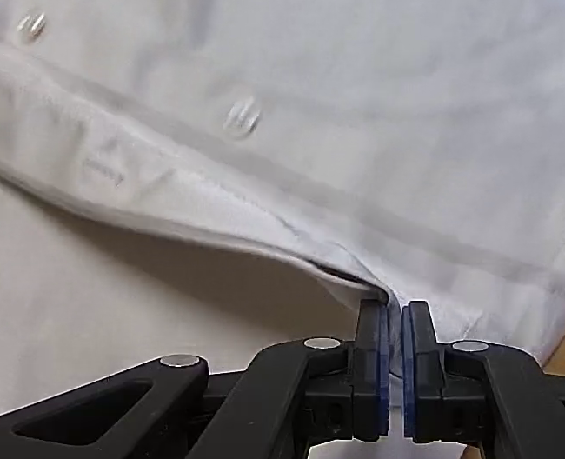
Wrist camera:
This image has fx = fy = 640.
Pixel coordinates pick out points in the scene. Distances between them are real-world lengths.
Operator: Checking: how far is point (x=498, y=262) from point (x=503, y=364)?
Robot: 125 millimeters
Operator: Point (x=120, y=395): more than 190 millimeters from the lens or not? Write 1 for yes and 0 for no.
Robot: 0
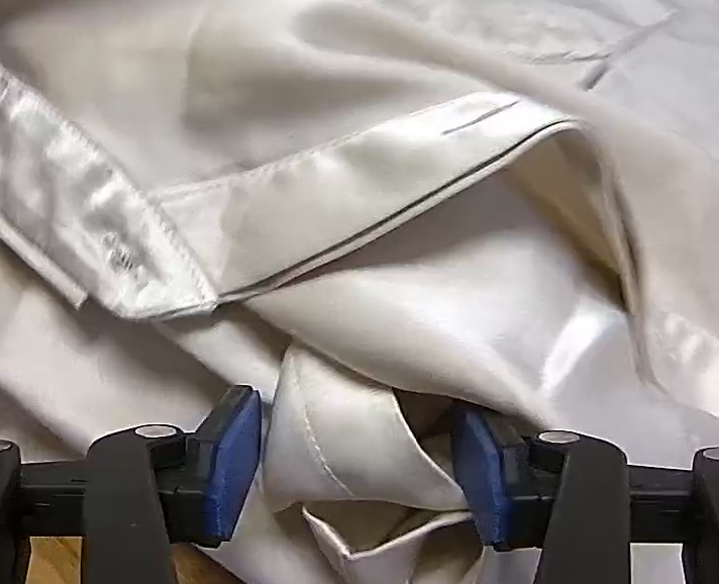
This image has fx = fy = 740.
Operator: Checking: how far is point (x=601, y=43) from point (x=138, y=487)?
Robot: 203 millimeters
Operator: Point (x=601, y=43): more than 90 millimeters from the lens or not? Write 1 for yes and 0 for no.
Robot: 1
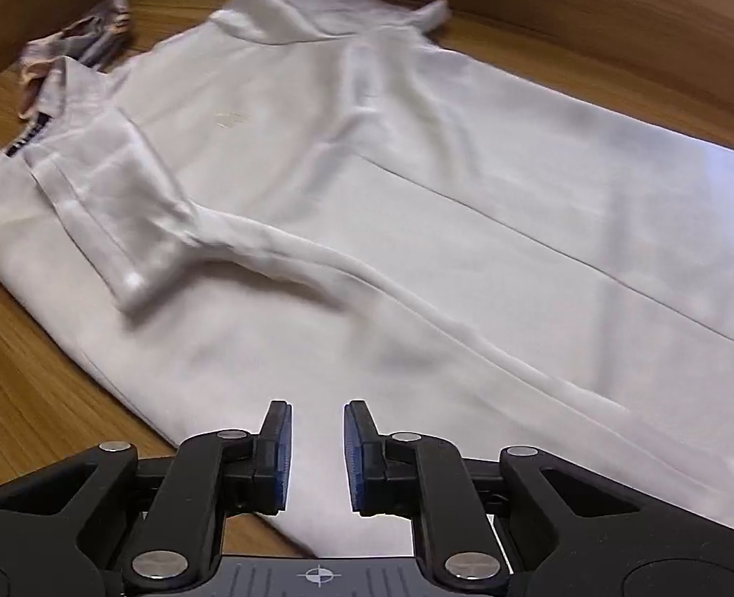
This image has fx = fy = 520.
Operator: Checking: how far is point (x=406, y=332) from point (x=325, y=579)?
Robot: 196 millimeters
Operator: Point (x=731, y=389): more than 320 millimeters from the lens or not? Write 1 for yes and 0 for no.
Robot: 0
